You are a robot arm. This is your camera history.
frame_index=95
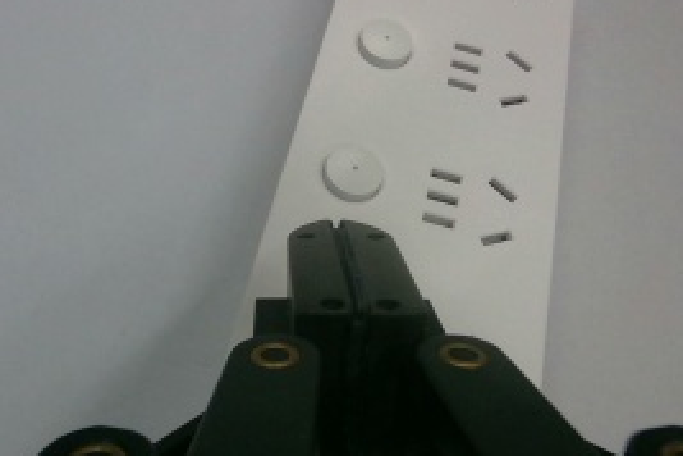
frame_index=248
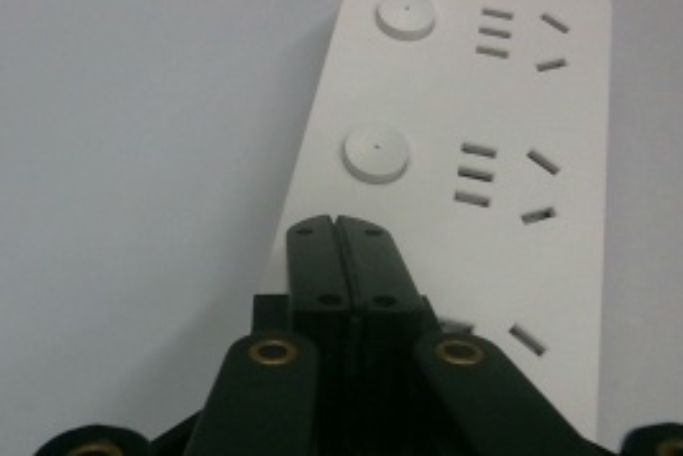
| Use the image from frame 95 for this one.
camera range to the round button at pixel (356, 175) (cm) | 13.8 |
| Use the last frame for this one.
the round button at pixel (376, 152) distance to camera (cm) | 12.7 |
